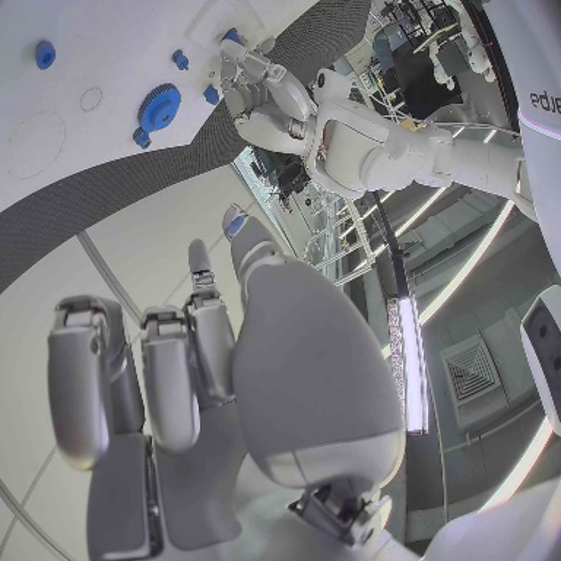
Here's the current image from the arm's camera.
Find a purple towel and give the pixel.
purple towel not visible
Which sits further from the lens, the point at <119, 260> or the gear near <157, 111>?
point at <119, 260>
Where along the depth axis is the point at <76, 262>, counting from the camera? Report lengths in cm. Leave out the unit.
48.5
